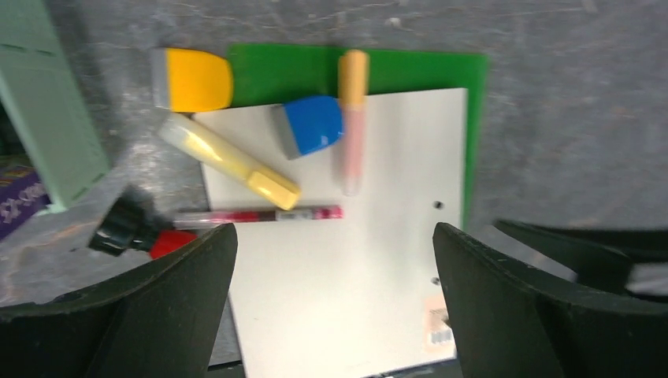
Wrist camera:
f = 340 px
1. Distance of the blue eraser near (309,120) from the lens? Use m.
0.266 m.
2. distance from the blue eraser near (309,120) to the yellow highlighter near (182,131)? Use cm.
9.6 cm.
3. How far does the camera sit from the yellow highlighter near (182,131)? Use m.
0.253 m.
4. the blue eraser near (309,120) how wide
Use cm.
5.2 cm.
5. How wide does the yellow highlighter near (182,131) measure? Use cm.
2.2 cm.
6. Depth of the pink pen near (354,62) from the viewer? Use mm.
264 mm.
